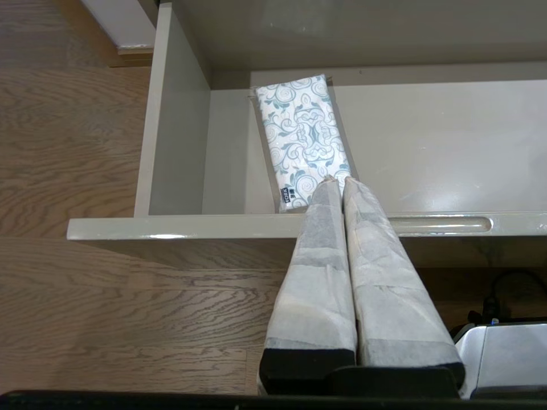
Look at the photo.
Which of the two, the spot at 305,50 or the spot at 70,382, is further from the camera?

The spot at 70,382 is further.

Let me check the distance from the spot at 72,91 to the spot at 70,382.

81 cm

What is the range offset of the spot at 119,87 behind the spot at 262,105?

It's 59 cm farther away.

Estimate, in the real 3D scene, the distance from the spot at 119,87 to the spot at 262,105.

Around 76 cm, point to point.

What is the distance between the camera and the spot at 72,91?

Somewhere near 117 cm.

What's the z-distance of the spot at 44,211 from the camera?

I'd say 106 cm.

Find the depth of the spot at 106,182.

106 cm from the camera.

